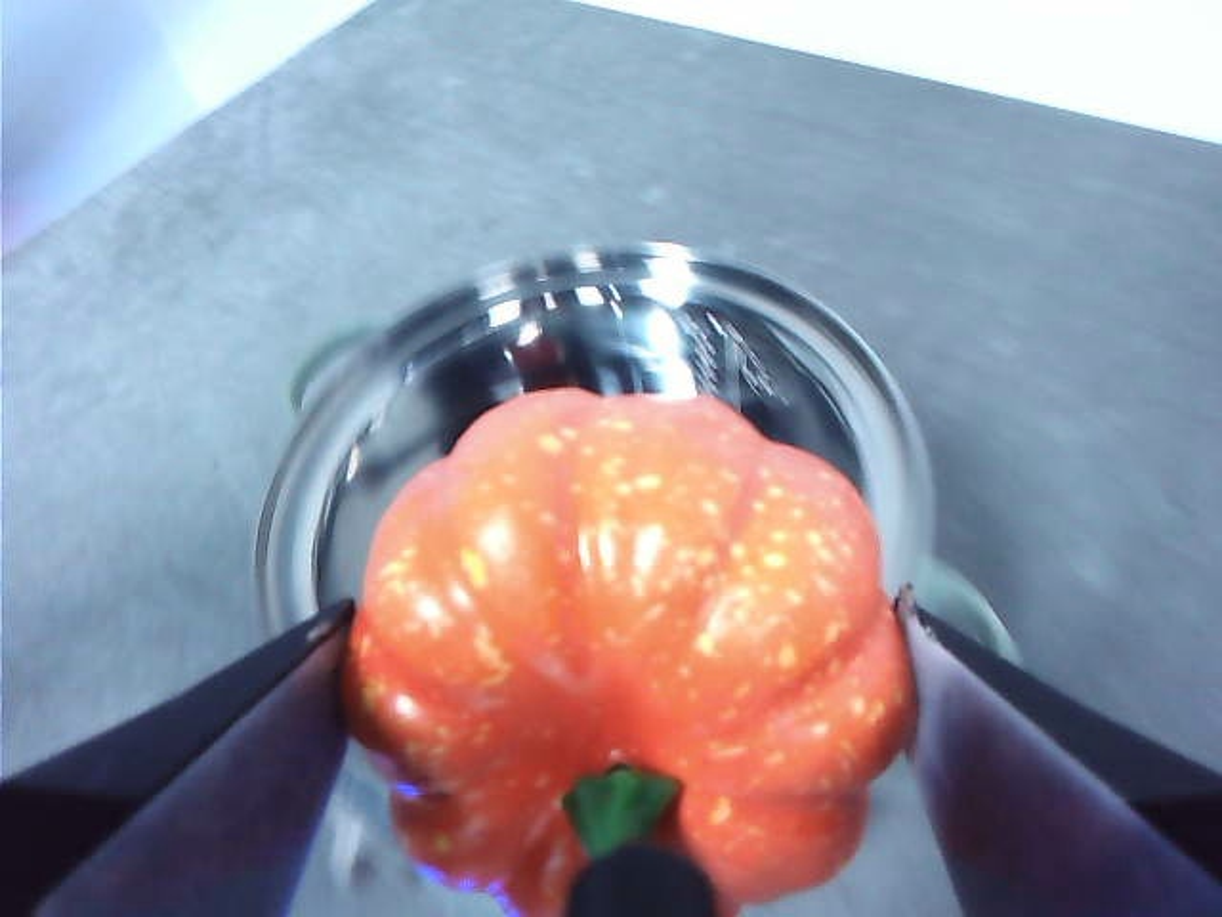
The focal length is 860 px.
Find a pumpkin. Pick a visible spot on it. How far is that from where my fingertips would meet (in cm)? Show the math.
Where the fingertips would meet: at (625, 621), depth ≈ 13.4 cm
Pumpkin: at (625, 581), depth ≈ 10.5 cm
Forward = object depth - fingertip depth = 10.5 - 13.4 = -2.9 cm
Right of the fingertips ≈ 0.0 cm
Down from the fingertips ≈ -1.0 cm
Distance = sqrt(forward^2 + right^2 + down^2) = sqrt((-2.9)^2 + 0.0^2 + (-1.0)^2) = 3.1 cm
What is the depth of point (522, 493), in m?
0.112
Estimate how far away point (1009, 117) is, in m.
0.615
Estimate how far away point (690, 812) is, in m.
0.111
